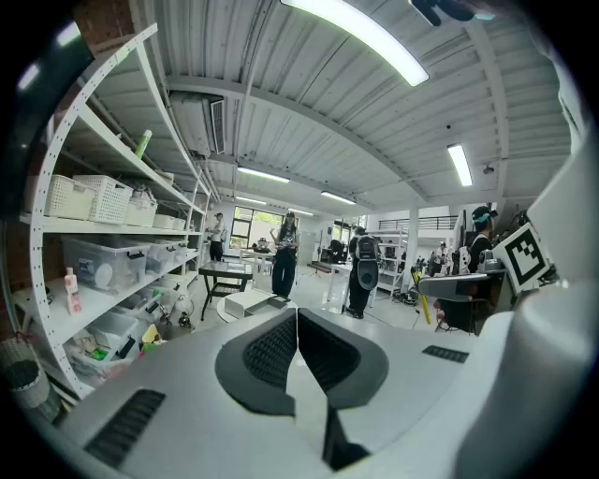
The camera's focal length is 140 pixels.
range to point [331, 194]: 12.1 feet
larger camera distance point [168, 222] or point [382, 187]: point [382, 187]
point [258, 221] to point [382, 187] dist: 14.5 feet
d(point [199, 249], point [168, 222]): 5.3 feet
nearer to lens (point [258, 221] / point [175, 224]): point [175, 224]
